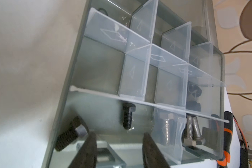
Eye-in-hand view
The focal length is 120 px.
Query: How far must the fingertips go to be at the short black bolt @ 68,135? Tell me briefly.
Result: The Euclidean distance from the gripper fingertips to the short black bolt @ 68,135 is 63 mm.
